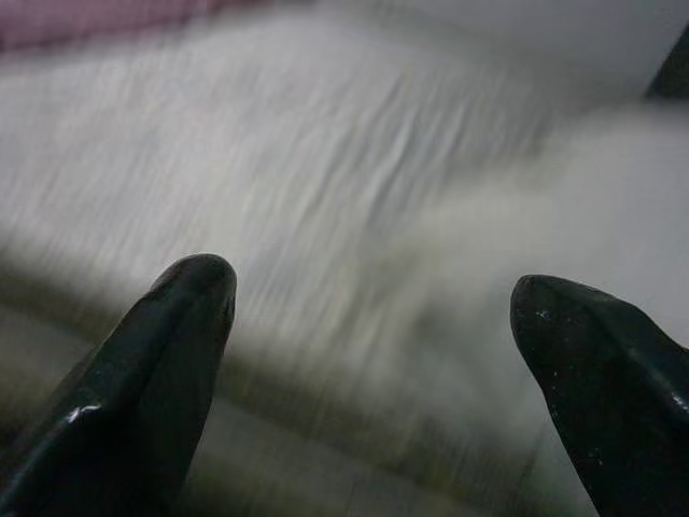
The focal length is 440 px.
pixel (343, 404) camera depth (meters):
0.30
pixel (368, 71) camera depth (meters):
0.84
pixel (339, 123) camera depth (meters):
0.73
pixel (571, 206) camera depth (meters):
0.31
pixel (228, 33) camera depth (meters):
0.86
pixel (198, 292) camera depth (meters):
0.08
